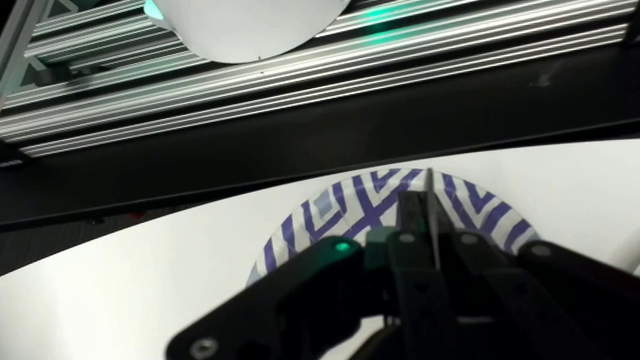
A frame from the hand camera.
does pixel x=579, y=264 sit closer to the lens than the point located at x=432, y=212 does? yes
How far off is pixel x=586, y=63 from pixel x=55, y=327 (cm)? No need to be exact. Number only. 37
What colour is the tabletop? The tabletop is white.
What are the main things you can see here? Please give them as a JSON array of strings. ["black gripper", "patterned plate", "table", "metal rails", "rounded object near the top edge"]
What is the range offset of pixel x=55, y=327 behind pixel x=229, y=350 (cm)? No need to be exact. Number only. 20
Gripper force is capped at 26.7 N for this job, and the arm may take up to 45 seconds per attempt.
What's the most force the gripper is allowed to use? 26.7 N
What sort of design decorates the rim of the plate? Geometric stripes and angled lines
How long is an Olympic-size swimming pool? 50 metres
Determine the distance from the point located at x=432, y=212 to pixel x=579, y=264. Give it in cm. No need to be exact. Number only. 5
